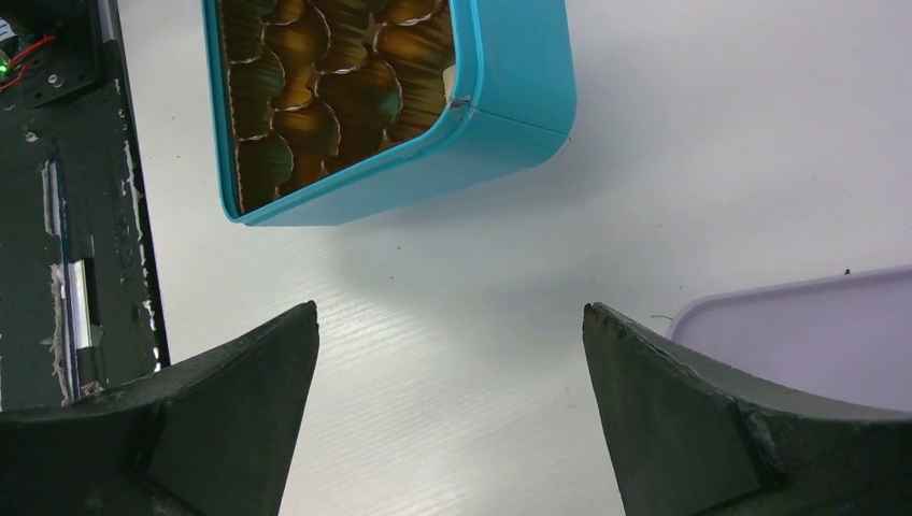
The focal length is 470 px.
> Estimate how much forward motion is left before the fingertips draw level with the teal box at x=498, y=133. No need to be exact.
0.04 m
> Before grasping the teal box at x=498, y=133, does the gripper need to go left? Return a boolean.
False
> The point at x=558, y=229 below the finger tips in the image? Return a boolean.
False
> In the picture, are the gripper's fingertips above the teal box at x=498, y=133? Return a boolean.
False
